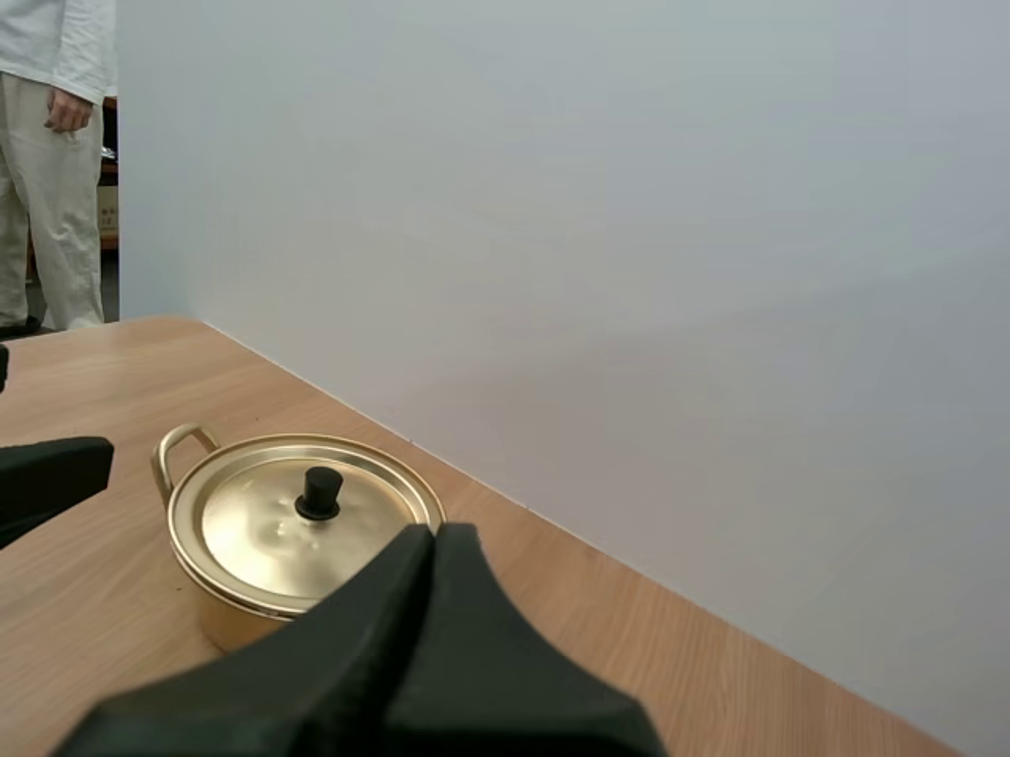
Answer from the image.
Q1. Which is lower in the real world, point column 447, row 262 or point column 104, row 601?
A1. Point column 104, row 601.

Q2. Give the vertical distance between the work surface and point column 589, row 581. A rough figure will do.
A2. 0 centimeters.

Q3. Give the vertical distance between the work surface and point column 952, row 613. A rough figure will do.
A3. 10 centimeters.

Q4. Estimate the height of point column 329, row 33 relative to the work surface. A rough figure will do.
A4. 33 centimeters.

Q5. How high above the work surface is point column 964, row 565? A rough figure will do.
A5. 14 centimeters.

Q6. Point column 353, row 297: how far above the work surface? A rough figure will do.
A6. 11 centimeters.

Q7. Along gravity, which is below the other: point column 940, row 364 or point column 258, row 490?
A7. Point column 258, row 490.

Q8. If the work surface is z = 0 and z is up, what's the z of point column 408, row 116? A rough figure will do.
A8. 29 centimeters.

